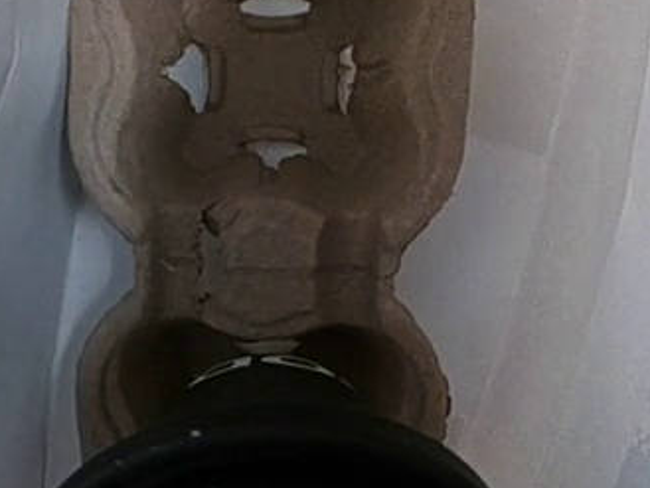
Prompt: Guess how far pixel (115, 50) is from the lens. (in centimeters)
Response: 13.8 cm

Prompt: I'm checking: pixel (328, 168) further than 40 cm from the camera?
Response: no

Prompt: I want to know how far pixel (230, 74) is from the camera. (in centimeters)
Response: 14.4 cm

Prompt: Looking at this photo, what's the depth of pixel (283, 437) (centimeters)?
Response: 8.1 cm

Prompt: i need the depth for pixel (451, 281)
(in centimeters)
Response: 20.1 cm

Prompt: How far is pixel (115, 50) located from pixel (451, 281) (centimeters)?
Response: 11.8 cm

